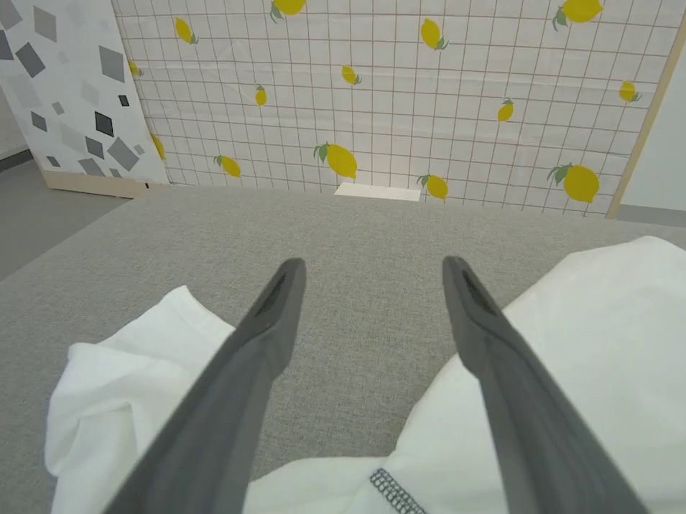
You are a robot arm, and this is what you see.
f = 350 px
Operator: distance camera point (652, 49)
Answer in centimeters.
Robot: around 61.2 centimeters
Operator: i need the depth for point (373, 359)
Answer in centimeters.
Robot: around 22.6 centimeters
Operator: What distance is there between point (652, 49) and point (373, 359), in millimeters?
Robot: around 839 millimeters
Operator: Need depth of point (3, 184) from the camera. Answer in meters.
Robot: around 1.393 meters
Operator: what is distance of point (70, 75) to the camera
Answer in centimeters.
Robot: around 98.3 centimeters
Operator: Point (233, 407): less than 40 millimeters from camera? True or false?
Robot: false
